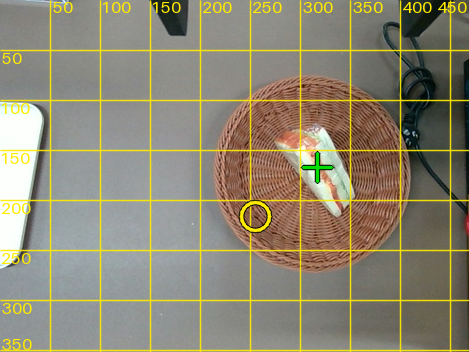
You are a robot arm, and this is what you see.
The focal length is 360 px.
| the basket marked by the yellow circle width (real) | 29.0cm. |
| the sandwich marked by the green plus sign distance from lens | 48.8cm. |
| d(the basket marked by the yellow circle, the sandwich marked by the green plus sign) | 13.7cm. |
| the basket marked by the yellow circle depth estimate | 56.1cm. |
